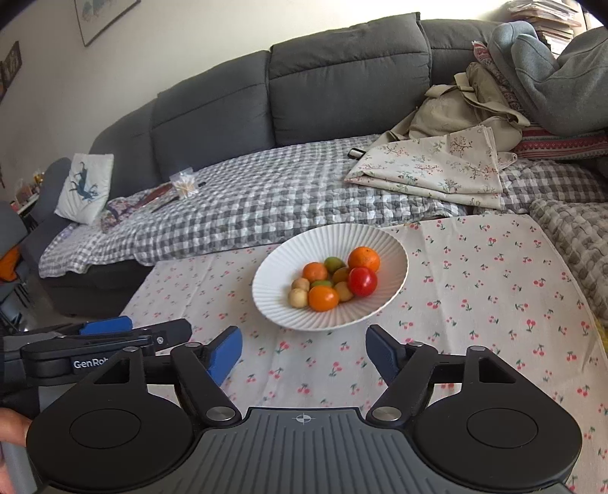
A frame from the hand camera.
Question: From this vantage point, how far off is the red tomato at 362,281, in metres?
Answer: 0.338 metres

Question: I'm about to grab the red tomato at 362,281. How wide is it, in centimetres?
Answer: 3.7 centimetres

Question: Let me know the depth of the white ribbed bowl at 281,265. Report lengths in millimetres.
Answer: 434 millimetres

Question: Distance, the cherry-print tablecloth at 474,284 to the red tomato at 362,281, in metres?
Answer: 0.156 metres

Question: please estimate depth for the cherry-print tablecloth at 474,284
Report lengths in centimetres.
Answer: 32.9 centimetres

